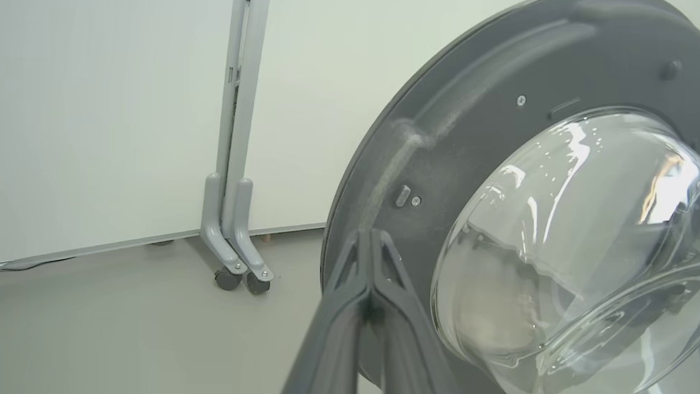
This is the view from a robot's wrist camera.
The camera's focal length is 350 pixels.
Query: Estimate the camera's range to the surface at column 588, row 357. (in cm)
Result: The depth is 24.9 cm.
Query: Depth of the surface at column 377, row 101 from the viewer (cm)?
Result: I'd say 99.3 cm.
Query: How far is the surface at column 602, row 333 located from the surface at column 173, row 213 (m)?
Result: ~0.924 m
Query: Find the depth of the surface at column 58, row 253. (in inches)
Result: I'd say 33.0 in.
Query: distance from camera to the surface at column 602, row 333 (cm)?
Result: Looks like 24.4 cm.
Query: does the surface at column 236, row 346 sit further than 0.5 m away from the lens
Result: yes
